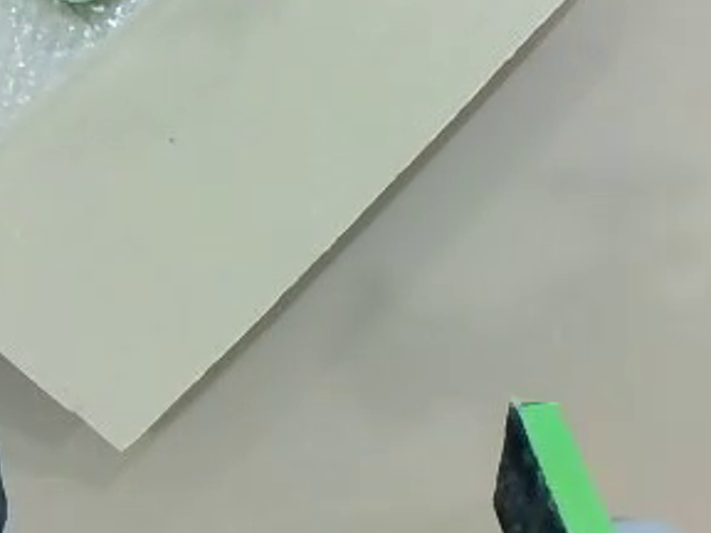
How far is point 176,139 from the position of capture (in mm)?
320

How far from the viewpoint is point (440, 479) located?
415mm

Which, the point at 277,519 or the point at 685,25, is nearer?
the point at 277,519

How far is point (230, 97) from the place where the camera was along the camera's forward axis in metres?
0.327

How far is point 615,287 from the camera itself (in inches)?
17.36

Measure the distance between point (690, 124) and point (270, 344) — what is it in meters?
0.253

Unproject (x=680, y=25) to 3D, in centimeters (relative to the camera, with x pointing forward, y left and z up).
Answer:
(46.2, -18.1, 13.1)

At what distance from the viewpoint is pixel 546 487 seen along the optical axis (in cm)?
12.2

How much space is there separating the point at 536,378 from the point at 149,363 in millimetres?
189

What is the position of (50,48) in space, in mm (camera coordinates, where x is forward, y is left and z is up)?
(379, 138, 98)

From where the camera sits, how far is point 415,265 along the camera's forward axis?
16.45 inches

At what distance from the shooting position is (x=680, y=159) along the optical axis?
1.492 feet

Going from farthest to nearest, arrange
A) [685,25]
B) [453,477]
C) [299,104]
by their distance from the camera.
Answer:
[685,25] > [453,477] > [299,104]

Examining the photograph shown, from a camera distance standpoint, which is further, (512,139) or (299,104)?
(512,139)

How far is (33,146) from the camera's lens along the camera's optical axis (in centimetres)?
29.2

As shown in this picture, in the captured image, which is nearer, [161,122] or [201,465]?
[161,122]

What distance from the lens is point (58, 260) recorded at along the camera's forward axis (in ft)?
1.017

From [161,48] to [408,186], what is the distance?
15.3 centimetres

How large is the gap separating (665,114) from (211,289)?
0.860ft

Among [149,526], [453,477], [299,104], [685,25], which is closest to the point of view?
[299,104]

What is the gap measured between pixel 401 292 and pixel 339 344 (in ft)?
0.124

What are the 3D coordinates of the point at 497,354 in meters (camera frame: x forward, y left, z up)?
(0.424, -0.068, -0.042)
